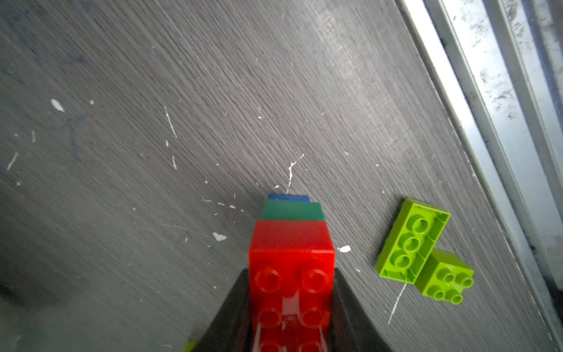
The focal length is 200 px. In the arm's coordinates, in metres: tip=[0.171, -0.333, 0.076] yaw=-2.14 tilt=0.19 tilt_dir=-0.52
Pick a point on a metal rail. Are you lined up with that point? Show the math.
Metal rail: at (475, 128)
Going straight down, the gripper lands at: (286, 280)
Error right in the image ≈ 0.139 m
Error up in the image ≈ 0.061 m
Image right, in the arm's axes = (cos(yaw), sin(yaw)) = (cos(-2.14), sin(-2.14)) = (-0.539, -0.842)
Image up, in the arm's axes = (-sin(yaw), cos(yaw)) = (0.842, -0.539)
Move = error right × image right + error up × image up = 0.139 × (-0.539, -0.842) + 0.061 × (0.842, -0.539) = (-0.024, -0.150) m
Goal = tip + move = (0.171, -0.333) + (-0.024, -0.150) = (0.147, -0.483) m
Distance to move = √((-0.024)² + (-0.150)²) = 0.152 m
Lined up (within 0.02 m)? 0.152 ≥ 0.02, so no
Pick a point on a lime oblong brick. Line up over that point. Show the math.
Lime oblong brick: at (411, 241)
Going straight down, the gripper lands at: (286, 280)
Error right in the image ≈ 0.101 m
Error up in the image ≈ -0.023 m, ignoring height (the point only appears above the landing spot because of the viewpoint)
Image right, in the arm's axes = (cos(yaw), sin(yaw)) = (cos(-2.14), sin(-2.14)) = (-0.539, -0.842)
Image up, in the arm's axes = (-sin(yaw), cos(yaw)) = (0.842, -0.539)
Move = error right × image right + error up × image up = 0.101 × (-0.539, -0.842) + (-0.023) × (0.842, -0.539) = (-0.074, -0.073) m
Goal = tip + move = (0.171, -0.333) + (-0.074, -0.073) = (0.097, -0.406) m
Distance to move = √((-0.074)² + (-0.073)²) = 0.104 m
Lined up to begin with (within 0.02 m)? 0.104 ≥ 0.02, so no
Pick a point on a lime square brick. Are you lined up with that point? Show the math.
Lime square brick: at (446, 277)
Going straight down, the gripper lands at: (286, 280)
Error right in the image ≈ 0.126 m
Error up in the image ≈ -0.045 m
Image right, in the arm's axes = (cos(yaw), sin(yaw)) = (cos(-2.14), sin(-2.14)) = (-0.539, -0.842)
Image up, in the arm's axes = (-sin(yaw), cos(yaw)) = (0.842, -0.539)
Move = error right × image right + error up × image up = 0.126 × (-0.539, -0.842) + (-0.045) × (0.842, -0.539) = (-0.106, -0.082) m
Goal = tip + move = (0.171, -0.333) + (-0.106, -0.082) = (0.065, -0.415) m
Distance to move = √((-0.106)² + (-0.082)²) = 0.134 m
Lined up (within 0.02 m)? 0.134 ≥ 0.02, so no
